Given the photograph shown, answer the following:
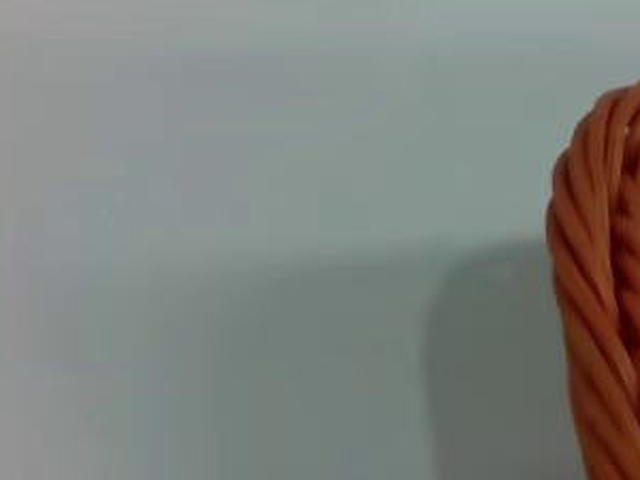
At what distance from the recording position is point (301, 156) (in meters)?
0.376

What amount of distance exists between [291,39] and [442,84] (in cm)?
4.8

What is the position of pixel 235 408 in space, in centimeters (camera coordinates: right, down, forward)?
(-2.1, 4.2, 32.7)

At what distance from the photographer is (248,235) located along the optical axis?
358 millimetres

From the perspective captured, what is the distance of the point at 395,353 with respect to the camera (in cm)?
33.7

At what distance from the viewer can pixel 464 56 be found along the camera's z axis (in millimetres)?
405

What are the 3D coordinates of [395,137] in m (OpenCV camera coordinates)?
(0.022, -0.030, 0.383)

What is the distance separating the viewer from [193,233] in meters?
0.357

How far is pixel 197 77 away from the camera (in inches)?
15.41

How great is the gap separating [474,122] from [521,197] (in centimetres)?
3.0

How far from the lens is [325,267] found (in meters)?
0.353

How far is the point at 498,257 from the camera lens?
35.8 centimetres

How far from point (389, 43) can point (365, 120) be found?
1.29 inches

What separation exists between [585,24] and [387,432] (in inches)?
6.45
